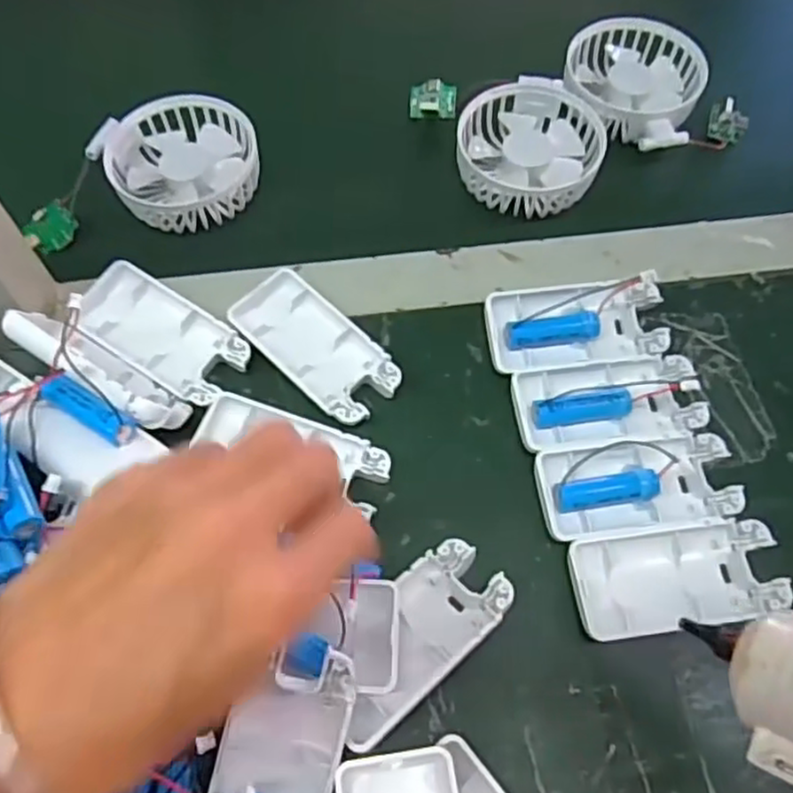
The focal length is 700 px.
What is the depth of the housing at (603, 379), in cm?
36.0
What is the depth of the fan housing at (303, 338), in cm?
37.0
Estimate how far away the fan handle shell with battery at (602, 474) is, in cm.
34.2
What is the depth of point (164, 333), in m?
0.36
